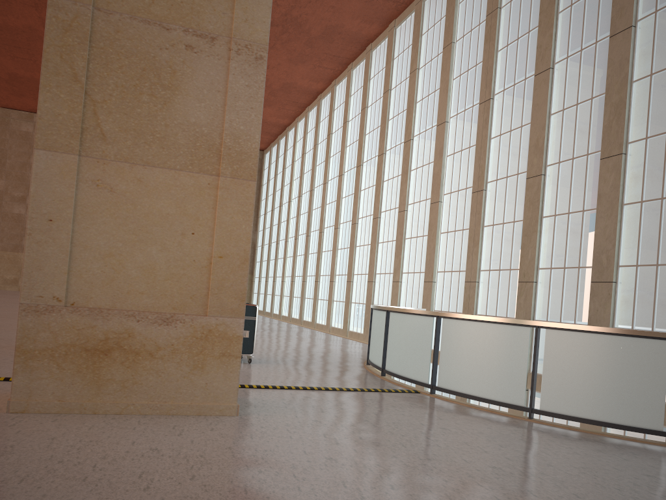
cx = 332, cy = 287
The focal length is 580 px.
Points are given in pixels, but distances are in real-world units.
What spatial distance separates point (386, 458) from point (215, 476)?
7.14ft

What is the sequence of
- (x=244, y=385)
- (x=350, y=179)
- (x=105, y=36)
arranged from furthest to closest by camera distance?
1. (x=350, y=179)
2. (x=244, y=385)
3. (x=105, y=36)

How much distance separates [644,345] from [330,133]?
33.9 m

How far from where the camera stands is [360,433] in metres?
8.10

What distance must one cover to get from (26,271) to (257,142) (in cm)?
367

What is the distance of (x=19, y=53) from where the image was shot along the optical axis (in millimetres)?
40886

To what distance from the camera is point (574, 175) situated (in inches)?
689

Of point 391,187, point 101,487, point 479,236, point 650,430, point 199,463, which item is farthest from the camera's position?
point 391,187

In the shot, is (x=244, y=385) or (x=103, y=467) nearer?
(x=103, y=467)

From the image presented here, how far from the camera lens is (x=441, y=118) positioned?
25.4 m

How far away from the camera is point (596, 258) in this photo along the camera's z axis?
16175 mm

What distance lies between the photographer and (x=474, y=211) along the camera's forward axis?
73.2ft

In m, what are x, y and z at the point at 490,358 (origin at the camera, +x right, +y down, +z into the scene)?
(3.01, 1.34, 10.97)

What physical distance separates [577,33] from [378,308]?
11.0 meters

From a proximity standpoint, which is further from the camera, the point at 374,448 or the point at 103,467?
the point at 374,448

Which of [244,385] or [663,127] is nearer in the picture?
[244,385]

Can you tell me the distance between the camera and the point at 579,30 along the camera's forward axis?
17859 mm

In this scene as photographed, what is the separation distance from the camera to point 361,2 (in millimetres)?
29960

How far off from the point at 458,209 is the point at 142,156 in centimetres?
1752

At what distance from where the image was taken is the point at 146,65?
8161mm

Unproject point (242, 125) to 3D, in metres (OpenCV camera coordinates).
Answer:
(-1.35, -2.42, 8.59)

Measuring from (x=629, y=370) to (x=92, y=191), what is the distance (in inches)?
343

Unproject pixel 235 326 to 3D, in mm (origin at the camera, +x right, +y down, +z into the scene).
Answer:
(-1460, 577, 8585)
